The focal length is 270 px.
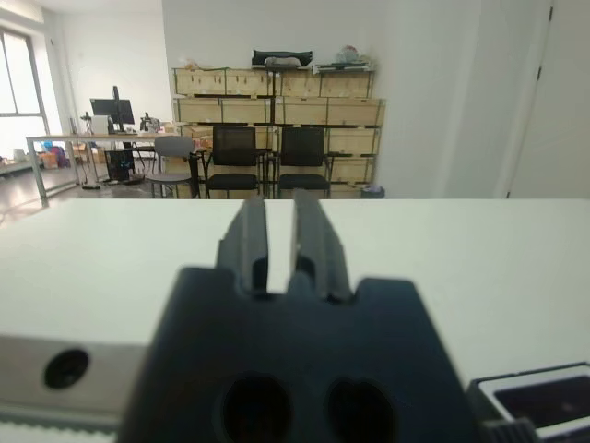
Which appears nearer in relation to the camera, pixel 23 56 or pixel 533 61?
pixel 533 61

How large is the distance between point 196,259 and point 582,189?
1908 millimetres

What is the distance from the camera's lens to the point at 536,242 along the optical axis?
0.47 meters

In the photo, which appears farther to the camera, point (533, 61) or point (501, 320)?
point (533, 61)

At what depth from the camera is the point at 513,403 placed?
167mm

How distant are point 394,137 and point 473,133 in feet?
1.78

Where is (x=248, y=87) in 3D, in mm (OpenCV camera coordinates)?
(-260, -1161, 2328)

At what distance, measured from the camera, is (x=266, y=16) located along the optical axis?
91.24 inches

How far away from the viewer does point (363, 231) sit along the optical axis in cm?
50.0

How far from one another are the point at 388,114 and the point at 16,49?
4602 millimetres

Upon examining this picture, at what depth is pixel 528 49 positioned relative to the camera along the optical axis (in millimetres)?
1647

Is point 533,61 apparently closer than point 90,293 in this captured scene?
No

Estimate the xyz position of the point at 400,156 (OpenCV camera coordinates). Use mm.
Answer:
(1005, -549, 2246)

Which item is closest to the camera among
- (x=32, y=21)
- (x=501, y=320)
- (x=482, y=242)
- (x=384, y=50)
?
(x=501, y=320)

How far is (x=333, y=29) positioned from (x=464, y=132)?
1.40m

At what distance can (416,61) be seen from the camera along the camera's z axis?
203.0 centimetres

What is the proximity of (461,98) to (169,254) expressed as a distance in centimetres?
228.6

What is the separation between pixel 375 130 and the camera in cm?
236.4

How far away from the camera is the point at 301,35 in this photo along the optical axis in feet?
7.73

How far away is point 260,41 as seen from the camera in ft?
7.77

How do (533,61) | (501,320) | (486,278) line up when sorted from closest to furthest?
1. (501,320)
2. (486,278)
3. (533,61)

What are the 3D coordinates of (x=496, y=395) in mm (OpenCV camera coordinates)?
(142, 112, 173)

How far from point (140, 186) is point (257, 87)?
5.801 feet
